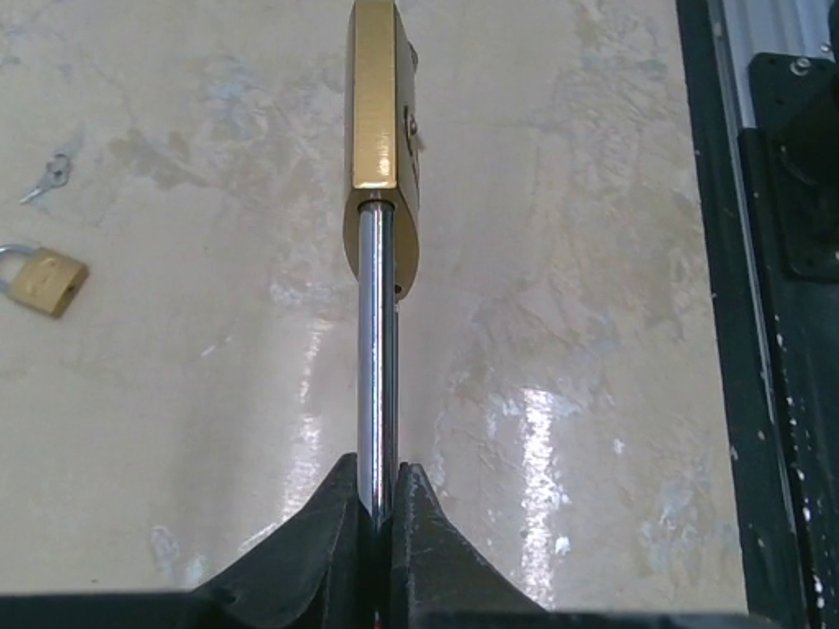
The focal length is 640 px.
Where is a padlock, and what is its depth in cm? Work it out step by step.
Position in the image: (49, 279)
Edges: (21, 304), (43, 248)
Span in pixels = sqrt((43 - 21)^2 + (304 - 248)^2) = 60 px
True span: about 3.7 cm
Depth = focal length * true span / span in pixels = 640 * 3.7 / 60 = 39.5 cm
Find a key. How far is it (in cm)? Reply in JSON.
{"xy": [56, 172], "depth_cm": 41.8}
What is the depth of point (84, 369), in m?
0.374
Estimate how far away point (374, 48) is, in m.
0.130
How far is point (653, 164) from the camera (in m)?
0.467
